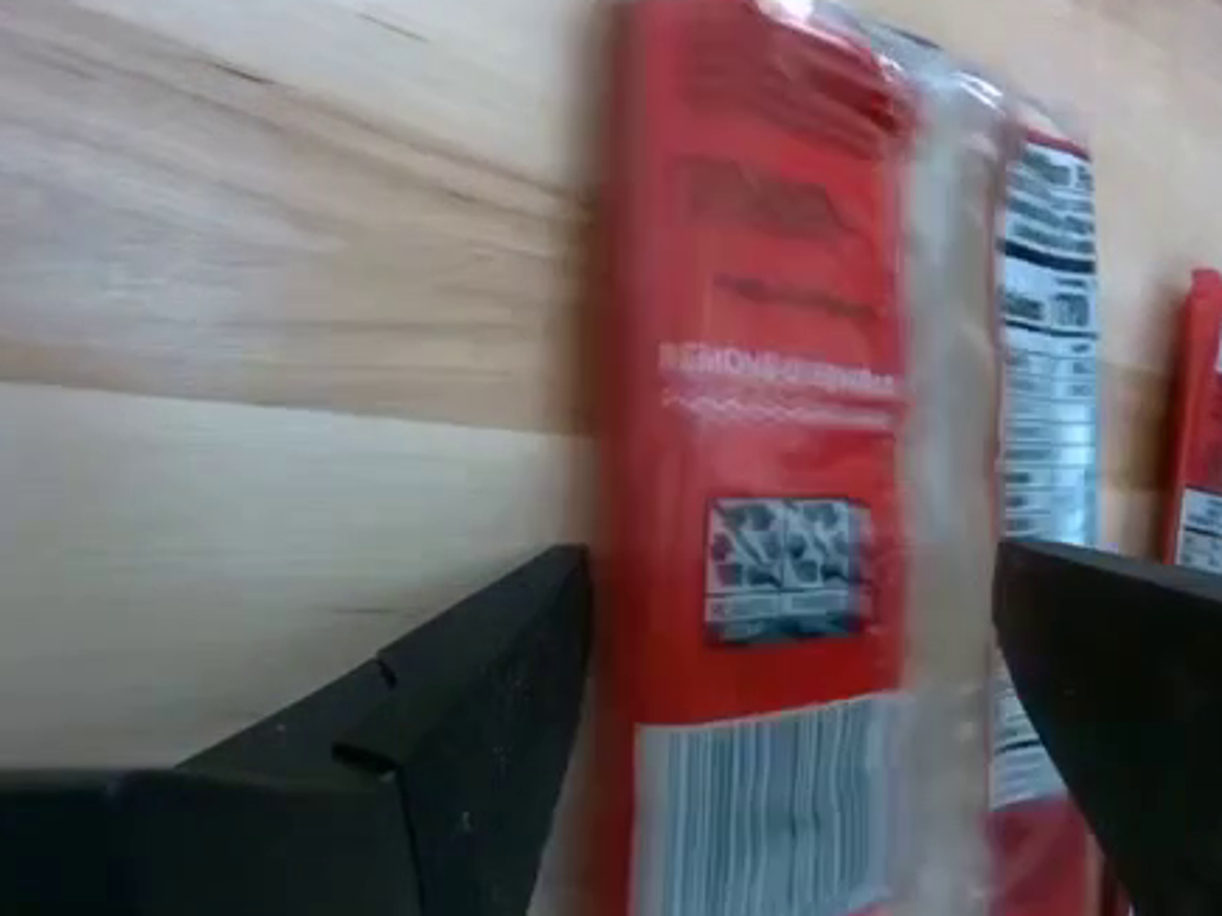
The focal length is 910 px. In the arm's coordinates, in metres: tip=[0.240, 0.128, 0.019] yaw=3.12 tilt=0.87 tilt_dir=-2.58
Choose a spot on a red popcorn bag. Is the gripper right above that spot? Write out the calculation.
Red popcorn bag: pixel (818, 560)
Spot straight below the gripper: (776, 587)
Gap right in the image ≈ 0.008 m
Gap up in the image ≈ 0.003 m
Image right, in the arm's axes = (cos(yaw), sin(yaw)) = (cos(3.12), sin(3.12)) = (-1.000, 0.022)
Image up, in the arm's axes = (-sin(yaw), cos(yaw)) = (-0.022, -1.000)
Move = gap right * image right + gap up * image up = 0.008 * (-1.000, 0.022) + 0.003 * (-0.022, -1.000) = (-0.008, -0.003) m
Goal = tip + move = (0.240, 0.128) + (-0.008, -0.003) = (0.232, 0.125) m
Length of the move = sqrt((-0.008)^2 + (-0.003)^2) = 0.009 m
Lined up (within 0.02 m)? 0.009 < 0.02, so yes
